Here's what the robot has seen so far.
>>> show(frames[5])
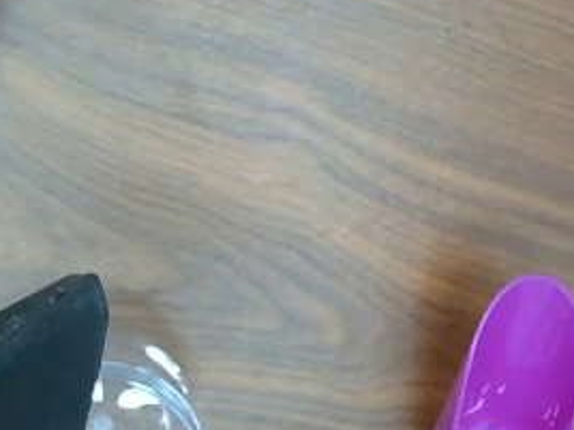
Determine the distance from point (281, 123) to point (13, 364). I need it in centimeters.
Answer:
about 25.8 centimeters
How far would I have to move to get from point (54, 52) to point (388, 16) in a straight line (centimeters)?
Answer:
about 14.0 centimeters
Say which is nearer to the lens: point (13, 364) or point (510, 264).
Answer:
point (13, 364)
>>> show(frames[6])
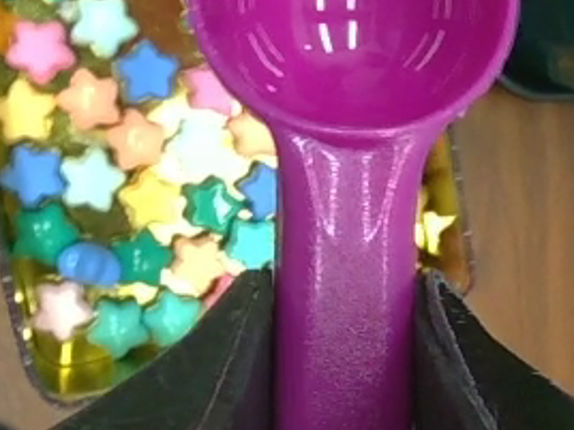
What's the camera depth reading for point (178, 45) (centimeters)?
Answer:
about 33.2 centimeters
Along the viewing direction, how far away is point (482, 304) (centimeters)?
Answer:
about 39.3 centimeters
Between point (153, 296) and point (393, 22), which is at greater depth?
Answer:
point (153, 296)
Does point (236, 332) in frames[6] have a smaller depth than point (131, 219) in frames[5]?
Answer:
yep
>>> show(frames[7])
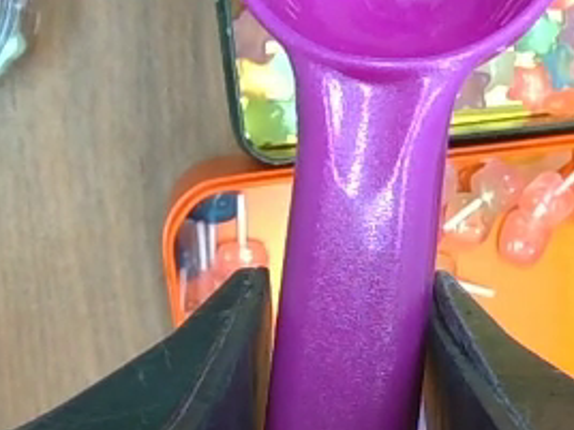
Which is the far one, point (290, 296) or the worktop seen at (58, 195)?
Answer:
the worktop seen at (58, 195)
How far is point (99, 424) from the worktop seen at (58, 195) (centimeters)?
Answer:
about 26.3 centimeters
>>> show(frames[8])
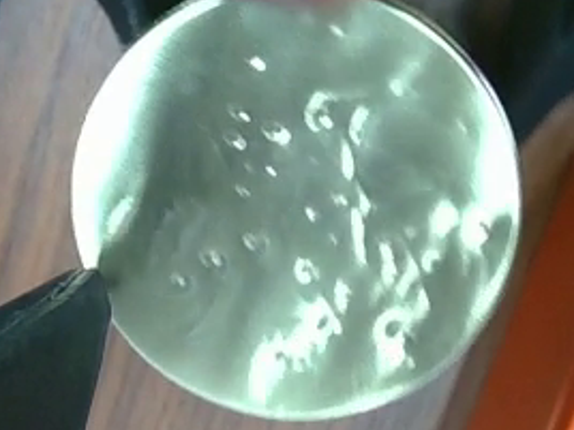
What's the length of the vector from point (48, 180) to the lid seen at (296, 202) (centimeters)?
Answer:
about 9.8 centimeters
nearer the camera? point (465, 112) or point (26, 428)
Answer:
point (26, 428)
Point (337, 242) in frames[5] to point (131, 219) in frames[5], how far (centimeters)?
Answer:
about 8.9 centimeters
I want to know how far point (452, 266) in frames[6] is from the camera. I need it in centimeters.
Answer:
about 34.4 centimeters
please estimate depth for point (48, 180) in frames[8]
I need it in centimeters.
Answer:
about 22.7 centimeters
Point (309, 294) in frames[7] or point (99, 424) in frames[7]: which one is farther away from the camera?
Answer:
point (309, 294) in frames[7]
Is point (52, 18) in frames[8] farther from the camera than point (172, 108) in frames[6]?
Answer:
nope
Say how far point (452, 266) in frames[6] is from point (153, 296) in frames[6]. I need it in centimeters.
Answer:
about 12.1 centimeters
